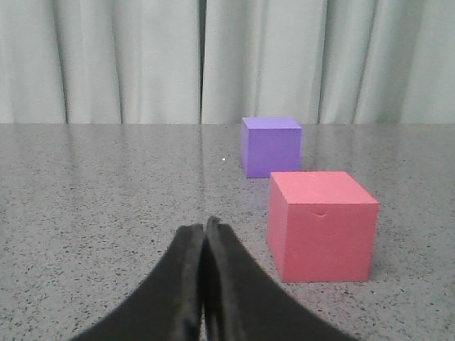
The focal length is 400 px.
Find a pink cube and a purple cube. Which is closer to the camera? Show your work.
Pink cube: pixel (322, 213), depth ≈ 26.9 cm
Purple cube: pixel (271, 140), depth ≈ 45.8 cm
Compare the depths: 26.9 < 45.8
Closer to the camera: pink cube
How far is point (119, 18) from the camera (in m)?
0.66
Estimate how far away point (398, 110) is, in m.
0.73
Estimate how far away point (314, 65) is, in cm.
68.0
